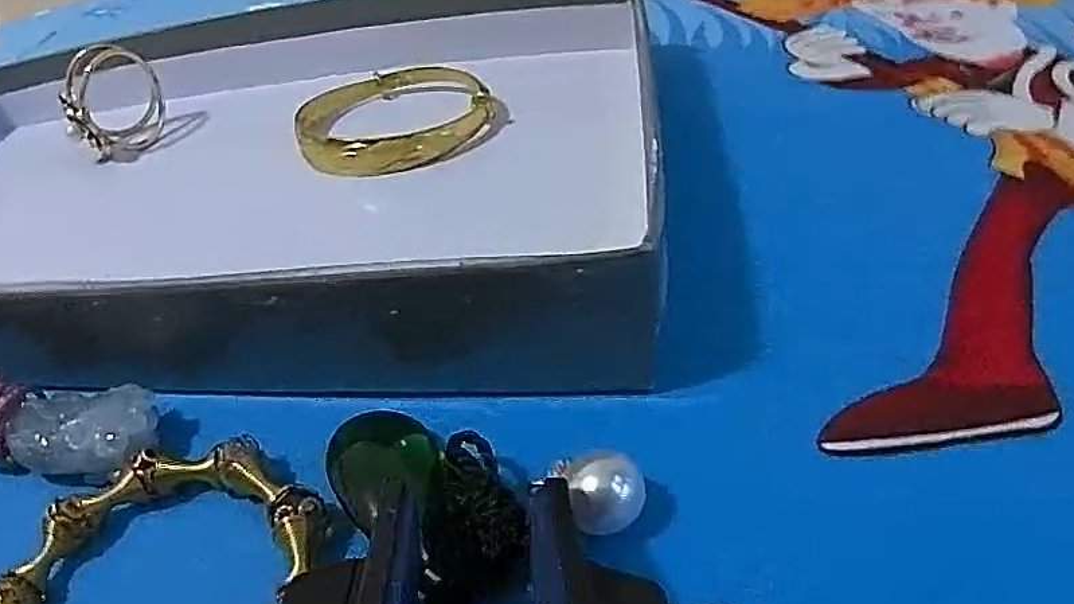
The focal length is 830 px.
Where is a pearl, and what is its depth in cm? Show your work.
Location: (602, 476)
Opposite edges: (590, 451), (622, 531)
Size in the image = sqrt((622 - 590)**2 + (531 - 451)**2) = 86 px
Physical size ~ 1.4 cm
Depth = focal length * physical size / size in the image = 830 * 1.4 / 86 = 13.5 cm
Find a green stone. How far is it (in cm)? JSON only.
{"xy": [386, 447], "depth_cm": 13.1}
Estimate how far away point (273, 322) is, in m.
0.15
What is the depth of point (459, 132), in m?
0.23
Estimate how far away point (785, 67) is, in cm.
26.4
